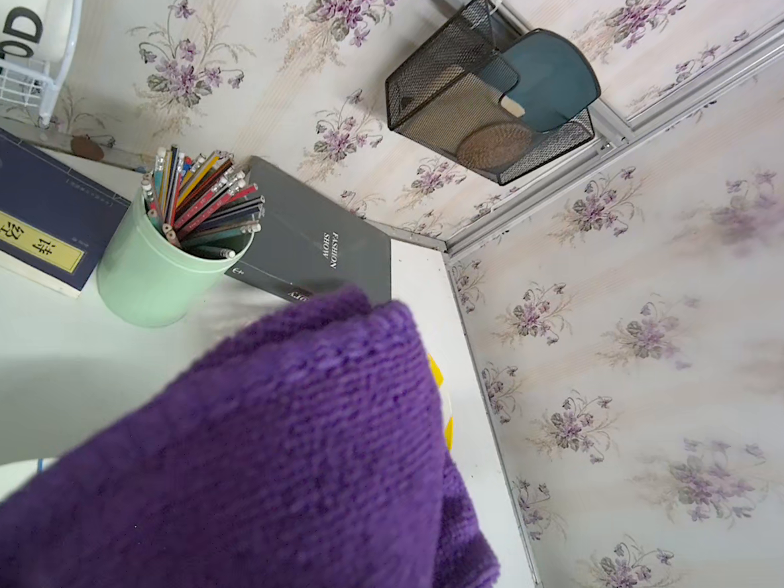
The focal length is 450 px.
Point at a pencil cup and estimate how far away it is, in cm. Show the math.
Position in the image: (150, 276)
Endpoints: (111, 240), (209, 287)
Size in pixels = √((209 - 111)² + (287 - 240)²) = 109 px
Real size ≈ 10.2 cm
Distance from the camera = focal length · real size / size in pixels = 450 · 10.2 / 109 = 42.1 cm
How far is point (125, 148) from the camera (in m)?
0.574
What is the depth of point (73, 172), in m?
0.498
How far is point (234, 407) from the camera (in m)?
0.064
